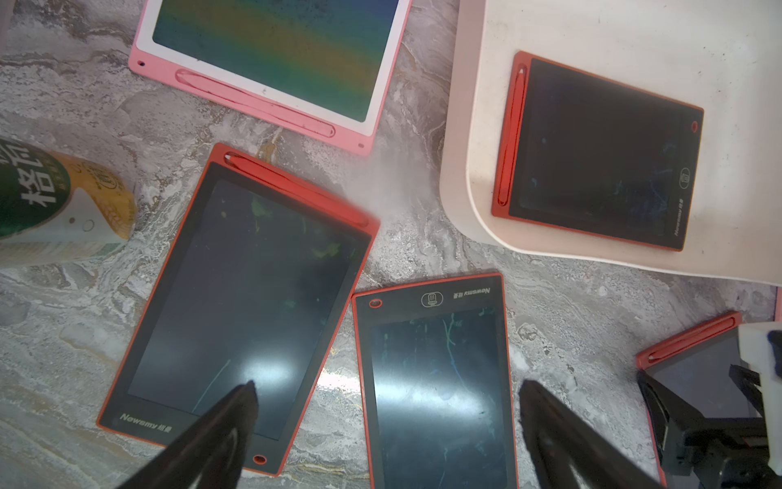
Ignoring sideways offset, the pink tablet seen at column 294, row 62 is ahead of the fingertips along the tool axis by 19.8 cm.
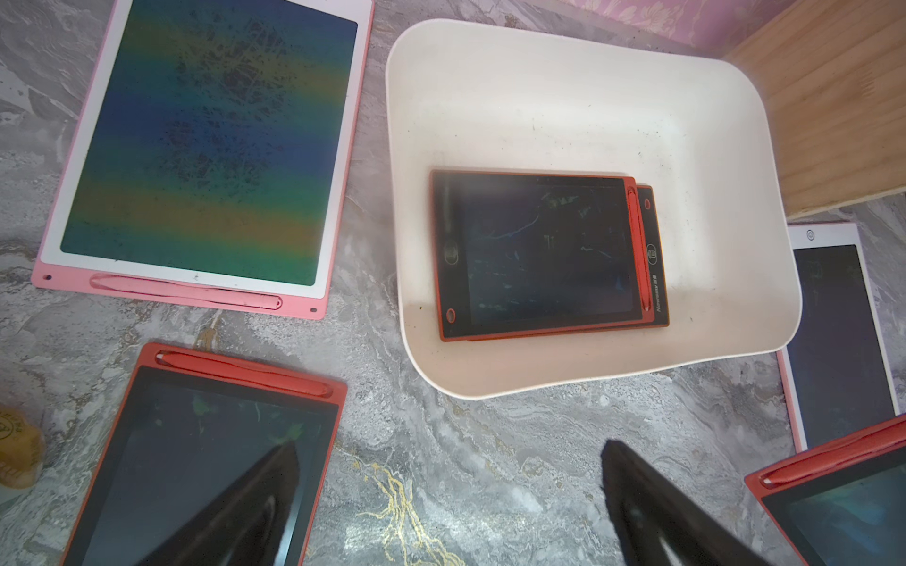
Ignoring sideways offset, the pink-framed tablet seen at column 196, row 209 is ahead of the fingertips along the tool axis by 17.7 cm.
